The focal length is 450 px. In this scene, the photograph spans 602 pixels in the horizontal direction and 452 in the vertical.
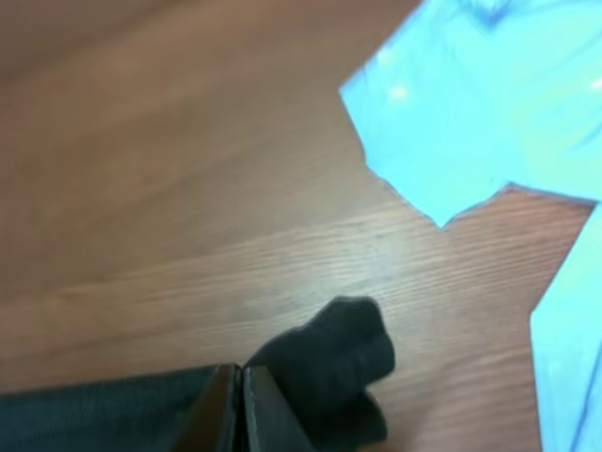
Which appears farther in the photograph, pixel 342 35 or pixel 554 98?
pixel 342 35

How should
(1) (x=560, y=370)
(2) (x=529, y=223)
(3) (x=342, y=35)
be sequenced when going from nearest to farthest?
(1) (x=560, y=370) < (2) (x=529, y=223) < (3) (x=342, y=35)

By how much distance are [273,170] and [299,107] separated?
84 millimetres

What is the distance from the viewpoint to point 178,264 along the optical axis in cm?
53.4

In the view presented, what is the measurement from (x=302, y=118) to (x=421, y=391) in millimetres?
324

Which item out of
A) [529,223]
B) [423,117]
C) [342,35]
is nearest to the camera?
[529,223]

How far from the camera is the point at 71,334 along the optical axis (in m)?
0.54

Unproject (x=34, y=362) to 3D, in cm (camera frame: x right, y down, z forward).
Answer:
(-34.5, 17.7, 54.1)

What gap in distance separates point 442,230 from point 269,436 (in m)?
0.45

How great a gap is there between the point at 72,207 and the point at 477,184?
1.646ft

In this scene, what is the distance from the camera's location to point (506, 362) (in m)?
0.44

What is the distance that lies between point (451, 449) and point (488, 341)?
0.347 ft

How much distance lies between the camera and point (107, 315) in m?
0.54

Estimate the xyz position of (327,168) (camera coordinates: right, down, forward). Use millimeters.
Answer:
(28, -65, 526)

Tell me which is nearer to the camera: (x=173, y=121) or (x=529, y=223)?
(x=529, y=223)

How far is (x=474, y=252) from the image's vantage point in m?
0.47

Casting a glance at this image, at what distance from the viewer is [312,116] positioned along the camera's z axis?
546mm

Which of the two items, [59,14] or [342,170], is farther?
[59,14]

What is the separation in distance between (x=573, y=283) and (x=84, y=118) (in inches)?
24.52

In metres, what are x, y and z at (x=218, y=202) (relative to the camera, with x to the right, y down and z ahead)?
(-0.101, -0.029, 0.543)

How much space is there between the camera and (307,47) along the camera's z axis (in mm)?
570

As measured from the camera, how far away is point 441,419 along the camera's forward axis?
442 mm

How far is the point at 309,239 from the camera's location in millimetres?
509
